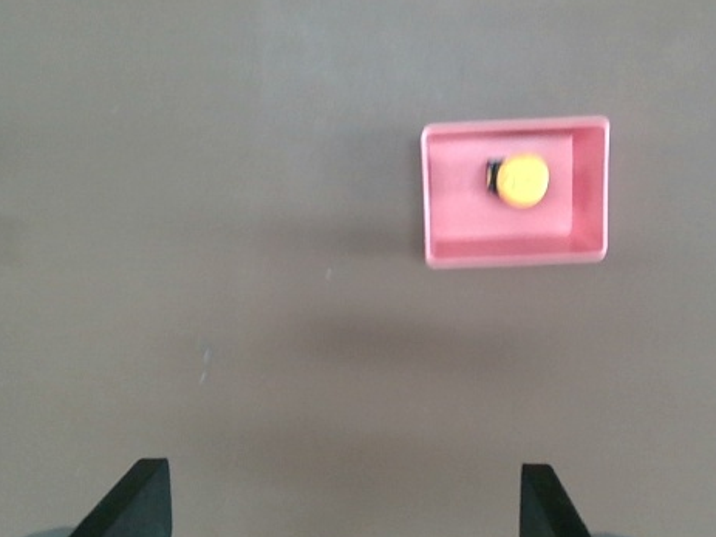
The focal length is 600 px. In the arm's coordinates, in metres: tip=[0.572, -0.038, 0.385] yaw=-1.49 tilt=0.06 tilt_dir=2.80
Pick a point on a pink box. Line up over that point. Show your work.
Pink box: pixel (470, 228)
Spot straight below the gripper: (384, 254)
Gap right in the image ≈ 0.078 m
Gap up in the image ≈ 0.025 m
Image right, in the arm's axes = (cos(yaw), sin(yaw)) = (cos(-1.49), sin(-1.49)) = (0.081, -0.997)
Image up, in the arm's axes = (-sin(yaw), cos(yaw)) = (0.997, 0.081)
Move = gap right · image right + gap up · image up = 0.078 · (0.081, -0.997) + 0.025 · (0.997, 0.081) = (0.031, -0.076) m
New position = tip + move = (0.572, -0.038) + (0.031, -0.076) = (0.603, -0.114) m
Length of the move = √(0.031² + (-0.076)²) = 0.082 m
Lined up to begin with (within 0.02 m)? 0.082 ≥ 0.02, so no
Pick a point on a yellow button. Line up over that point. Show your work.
Yellow button: pixel (518, 177)
Spot straight below the gripper: (384, 254)
Gap right in the image ≈ 0.102 m
Gap up in the image ≈ 0.073 m
Image right, in the arm's axes = (cos(yaw), sin(yaw)) = (cos(-1.49), sin(-1.49)) = (0.081, -0.997)
Image up, in the arm's axes = (-sin(yaw), cos(yaw)) = (0.997, 0.081)
Move = gap right · image right + gap up · image up = 0.102 · (0.081, -0.997) + 0.073 · (0.997, 0.081) = (0.081, -0.096) m
New position = tip + move = (0.572, -0.038) + (0.081, -0.096) = (0.653, -0.134) m
Length of the move = √(0.081² + (-0.096)²) = 0.126 m
Lined up to begin with (within 0.02 m)? 0.126 ≥ 0.02, so no
